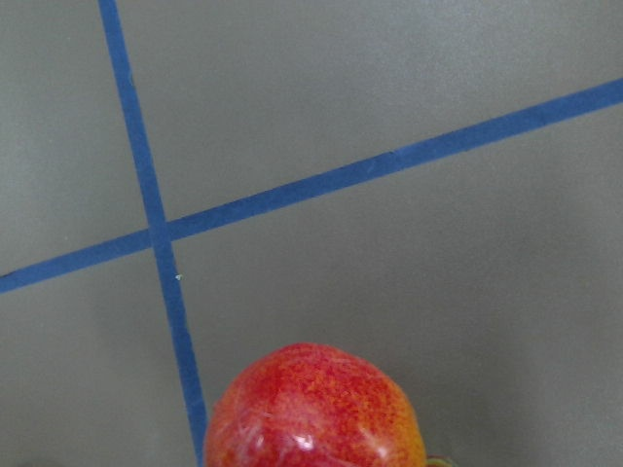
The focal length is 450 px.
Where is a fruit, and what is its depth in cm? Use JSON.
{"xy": [310, 406], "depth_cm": 14.4}
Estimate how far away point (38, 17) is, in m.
0.25
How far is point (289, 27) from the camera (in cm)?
21.9
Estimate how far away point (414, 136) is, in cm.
20.2
